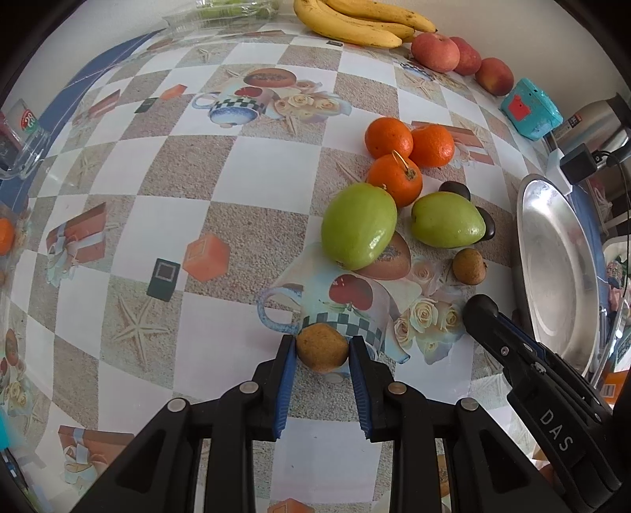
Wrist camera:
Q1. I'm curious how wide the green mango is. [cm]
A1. 3.7 centimetres

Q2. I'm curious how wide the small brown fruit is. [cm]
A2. 2.6 centimetres

